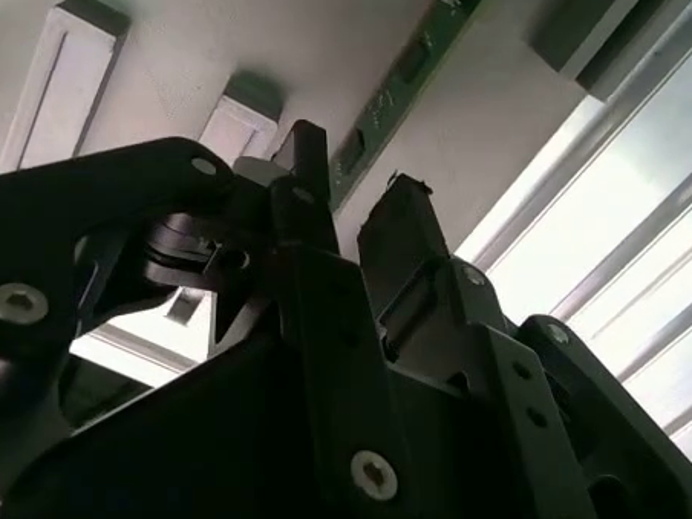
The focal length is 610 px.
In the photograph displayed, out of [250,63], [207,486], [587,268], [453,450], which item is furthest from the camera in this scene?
[587,268]

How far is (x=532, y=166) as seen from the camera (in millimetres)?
192

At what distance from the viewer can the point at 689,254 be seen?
21.4 cm

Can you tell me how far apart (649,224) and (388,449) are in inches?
6.64

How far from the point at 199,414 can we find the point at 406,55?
11.9cm

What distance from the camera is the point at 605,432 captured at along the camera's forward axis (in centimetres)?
10.7

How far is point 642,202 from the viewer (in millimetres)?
201

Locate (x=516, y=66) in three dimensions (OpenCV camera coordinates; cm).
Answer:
(4.7, -5.3, 16.6)

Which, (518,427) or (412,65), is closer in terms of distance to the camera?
(518,427)

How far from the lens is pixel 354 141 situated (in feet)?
0.552

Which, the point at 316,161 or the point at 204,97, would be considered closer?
the point at 316,161

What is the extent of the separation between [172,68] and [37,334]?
11.6 cm

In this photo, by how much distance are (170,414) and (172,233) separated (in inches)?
1.64

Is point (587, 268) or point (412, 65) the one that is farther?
point (587, 268)

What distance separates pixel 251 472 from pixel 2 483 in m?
0.026

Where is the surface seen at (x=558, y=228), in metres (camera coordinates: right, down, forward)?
(0.071, -0.011, 0.207)

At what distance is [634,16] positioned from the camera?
0.140 m

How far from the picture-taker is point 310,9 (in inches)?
6.12

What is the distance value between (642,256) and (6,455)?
20.5 cm

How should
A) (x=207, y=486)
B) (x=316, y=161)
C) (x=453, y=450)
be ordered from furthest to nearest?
1. (x=316, y=161)
2. (x=453, y=450)
3. (x=207, y=486)

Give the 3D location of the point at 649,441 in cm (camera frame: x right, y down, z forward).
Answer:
(4.9, 2.9, 10.2)

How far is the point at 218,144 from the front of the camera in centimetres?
16.7

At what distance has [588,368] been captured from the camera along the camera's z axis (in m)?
0.118
